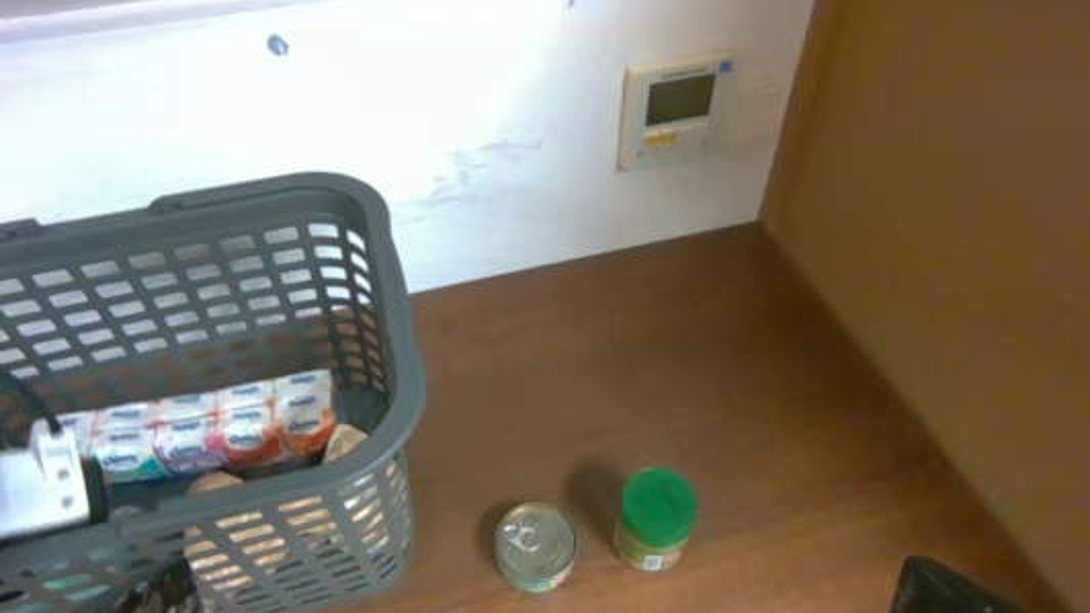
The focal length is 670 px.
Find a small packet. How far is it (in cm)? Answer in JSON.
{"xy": [121, 445], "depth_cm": 59.6}
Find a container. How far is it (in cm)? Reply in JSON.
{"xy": [660, 497], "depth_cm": 58.0}
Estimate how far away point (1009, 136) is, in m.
0.552
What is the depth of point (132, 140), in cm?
61.4
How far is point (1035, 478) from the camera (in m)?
0.605
